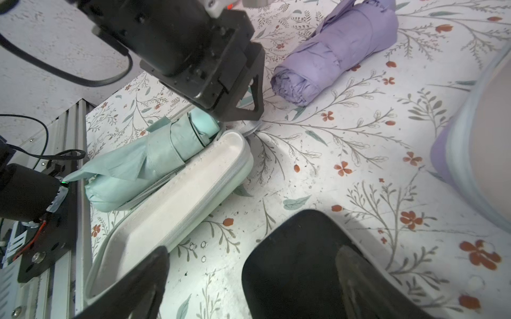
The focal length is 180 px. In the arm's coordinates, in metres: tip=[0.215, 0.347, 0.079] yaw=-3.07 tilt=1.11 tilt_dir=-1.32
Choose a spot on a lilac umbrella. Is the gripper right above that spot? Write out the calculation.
Lilac umbrella: pixel (357, 31)
Going straight down, the gripper lands at: (268, 264)
Error right in the image ≈ 0.112 m
Error up in the image ≈ 0.203 m
Image right, in the arm's axes = (cos(yaw), sin(yaw)) = (cos(-3.07), sin(-3.07)) = (-0.997, -0.072)
Image up, in the arm's axes = (-sin(yaw), cos(yaw)) = (0.072, -0.997)
Move = error right · image right + error up · image up = 0.112 · (-0.997, -0.072) + 0.203 · (0.072, -0.997) = (-0.097, -0.210) m
Goal = tip + move = (0.215, 0.347) + (-0.097, -0.210) = (0.118, 0.137) m
Distance to move = √((-0.097)² + (-0.210)²) = 0.231 m
Lined up (within 0.02 m)? 0.231 ≥ 0.02, so no
